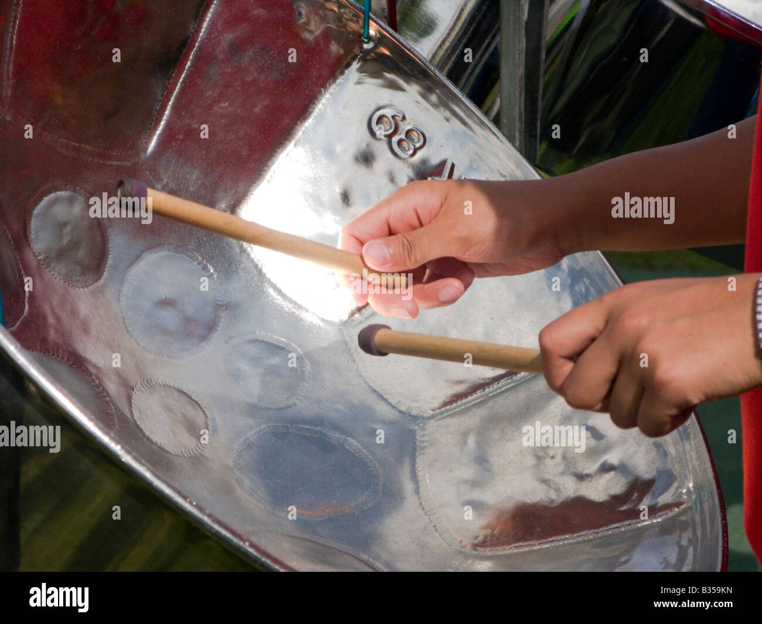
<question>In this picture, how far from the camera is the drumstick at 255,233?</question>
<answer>The camera is 79.3 centimetres from the drumstick at 255,233.</answer>
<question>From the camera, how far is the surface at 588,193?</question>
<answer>The camera is 79.7 centimetres from the surface at 588,193.</answer>
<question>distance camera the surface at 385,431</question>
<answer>Roughly 89.6 centimetres.</answer>
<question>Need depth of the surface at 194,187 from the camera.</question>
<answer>Roughly 94.7 centimetres.</answer>
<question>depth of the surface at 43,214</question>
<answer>The surface at 43,214 sits about 85.1 centimetres away.</answer>
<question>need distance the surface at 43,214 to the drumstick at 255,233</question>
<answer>roughly 16.0 centimetres</answer>
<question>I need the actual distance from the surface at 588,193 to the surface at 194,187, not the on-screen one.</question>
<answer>30.8 centimetres</answer>
